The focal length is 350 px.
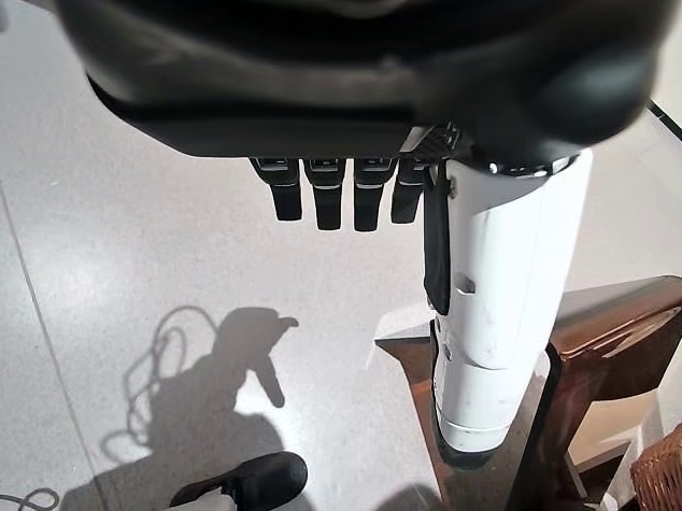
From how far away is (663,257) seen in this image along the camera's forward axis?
2.955ft

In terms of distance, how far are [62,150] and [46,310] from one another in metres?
0.300

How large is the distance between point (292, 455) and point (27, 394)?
37.1 centimetres

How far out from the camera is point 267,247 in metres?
0.656

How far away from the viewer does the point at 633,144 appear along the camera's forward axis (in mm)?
1094

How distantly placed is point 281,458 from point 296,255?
13.10 inches

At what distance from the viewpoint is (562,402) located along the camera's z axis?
32.9 centimetres

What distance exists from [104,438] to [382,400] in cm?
40.5

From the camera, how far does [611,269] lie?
0.830 meters

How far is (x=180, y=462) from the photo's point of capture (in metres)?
0.492

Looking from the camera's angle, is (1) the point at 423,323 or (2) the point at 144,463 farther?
(1) the point at 423,323

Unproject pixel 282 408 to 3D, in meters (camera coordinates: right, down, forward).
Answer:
(-0.092, 0.239, 0.549)

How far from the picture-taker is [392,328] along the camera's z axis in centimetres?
64.8

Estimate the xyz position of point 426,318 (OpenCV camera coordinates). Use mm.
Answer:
(166, 124, 673)

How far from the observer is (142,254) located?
594 millimetres

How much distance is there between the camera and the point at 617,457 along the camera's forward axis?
0.662 m

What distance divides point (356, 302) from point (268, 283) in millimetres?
166

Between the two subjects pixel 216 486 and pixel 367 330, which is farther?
pixel 367 330

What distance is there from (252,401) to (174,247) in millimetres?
292

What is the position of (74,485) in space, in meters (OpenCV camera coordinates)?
(-0.343, 0.296, 0.457)
